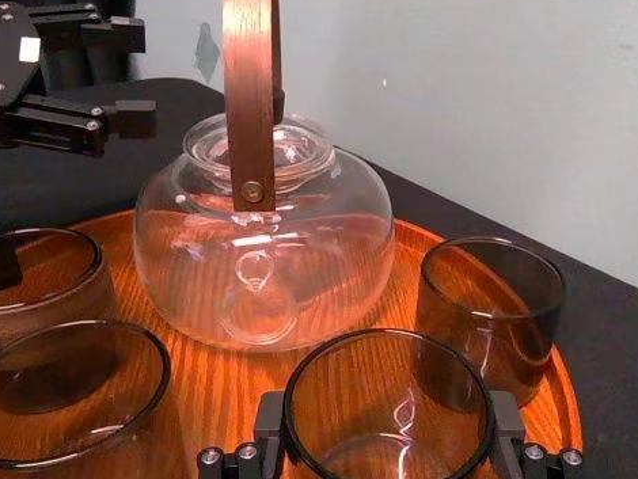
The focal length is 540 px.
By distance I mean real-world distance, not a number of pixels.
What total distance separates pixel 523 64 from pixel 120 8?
73.9 centimetres

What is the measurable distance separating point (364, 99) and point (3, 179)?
1.071ft

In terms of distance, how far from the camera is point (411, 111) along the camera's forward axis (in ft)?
1.541

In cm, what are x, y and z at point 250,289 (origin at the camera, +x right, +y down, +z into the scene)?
(-3.1, 2.3, 24.7)

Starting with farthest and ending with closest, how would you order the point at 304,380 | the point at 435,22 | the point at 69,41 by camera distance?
1. the point at 435,22
2. the point at 69,41
3. the point at 304,380

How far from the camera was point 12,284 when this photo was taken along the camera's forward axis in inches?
11.07

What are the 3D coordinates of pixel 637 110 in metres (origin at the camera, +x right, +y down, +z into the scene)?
(0.196, -0.080, 0.313)

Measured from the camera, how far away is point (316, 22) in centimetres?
53.9

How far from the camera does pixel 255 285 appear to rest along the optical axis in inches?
9.72

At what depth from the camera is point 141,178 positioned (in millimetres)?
485

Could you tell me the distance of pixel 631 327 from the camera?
296 mm

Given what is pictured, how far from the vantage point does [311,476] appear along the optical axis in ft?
0.504

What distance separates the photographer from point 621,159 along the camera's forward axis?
330 mm

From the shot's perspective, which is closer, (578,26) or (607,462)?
(607,462)

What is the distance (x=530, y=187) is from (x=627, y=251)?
3.31 inches

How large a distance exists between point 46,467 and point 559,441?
0.192m

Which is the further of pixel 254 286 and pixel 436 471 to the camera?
pixel 254 286

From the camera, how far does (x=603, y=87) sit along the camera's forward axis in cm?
32.6

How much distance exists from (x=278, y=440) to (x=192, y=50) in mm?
714

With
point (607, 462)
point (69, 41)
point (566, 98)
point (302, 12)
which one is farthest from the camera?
point (302, 12)

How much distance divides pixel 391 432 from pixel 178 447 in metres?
0.079

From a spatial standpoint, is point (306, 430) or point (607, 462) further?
point (607, 462)

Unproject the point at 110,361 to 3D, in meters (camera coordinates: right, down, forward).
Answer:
(-0.084, 0.050, 0.224)
